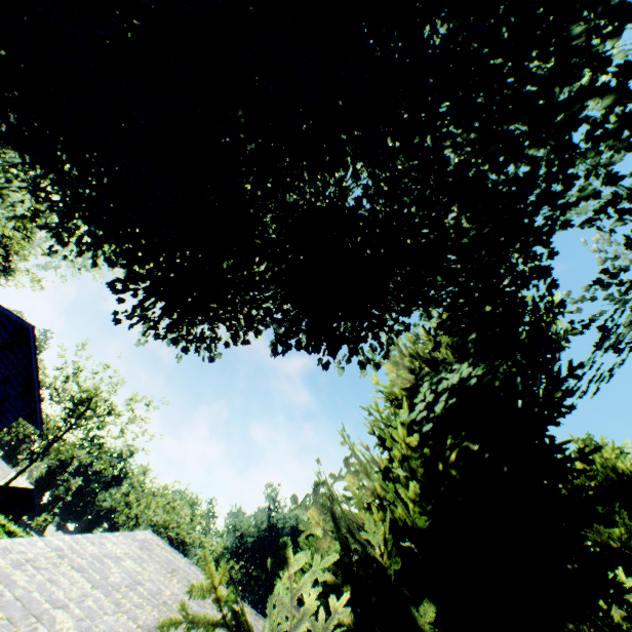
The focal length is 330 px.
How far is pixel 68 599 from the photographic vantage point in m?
4.93

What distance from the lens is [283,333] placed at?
27.4 ft

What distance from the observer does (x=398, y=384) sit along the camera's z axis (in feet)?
35.6

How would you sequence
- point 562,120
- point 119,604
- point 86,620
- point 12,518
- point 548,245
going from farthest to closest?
point 12,518
point 548,245
point 562,120
point 119,604
point 86,620

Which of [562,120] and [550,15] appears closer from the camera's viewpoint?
[550,15]

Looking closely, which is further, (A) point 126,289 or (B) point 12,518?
(B) point 12,518

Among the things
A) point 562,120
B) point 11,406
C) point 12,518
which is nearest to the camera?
point 562,120

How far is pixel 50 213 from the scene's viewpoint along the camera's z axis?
41.3 ft

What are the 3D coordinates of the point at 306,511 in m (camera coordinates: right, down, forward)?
(-0.21, 4.70, 7.82)

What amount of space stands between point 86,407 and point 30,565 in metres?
49.7

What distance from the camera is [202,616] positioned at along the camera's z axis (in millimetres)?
5507

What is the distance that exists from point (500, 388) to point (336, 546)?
606cm

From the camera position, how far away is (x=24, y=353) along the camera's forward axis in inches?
661

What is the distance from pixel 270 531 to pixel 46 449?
41847 mm

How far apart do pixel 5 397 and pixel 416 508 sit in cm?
2050

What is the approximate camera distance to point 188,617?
542cm

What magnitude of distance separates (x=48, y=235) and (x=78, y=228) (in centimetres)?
200

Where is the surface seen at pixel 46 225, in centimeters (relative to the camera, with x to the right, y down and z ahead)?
(-801, -269, 997)

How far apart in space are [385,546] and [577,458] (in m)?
5.99

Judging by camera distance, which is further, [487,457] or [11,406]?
[11,406]

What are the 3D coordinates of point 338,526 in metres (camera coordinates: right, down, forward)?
(0.52, 4.77, 7.35)

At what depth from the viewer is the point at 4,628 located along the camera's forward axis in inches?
153

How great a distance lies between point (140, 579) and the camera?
6.67 meters
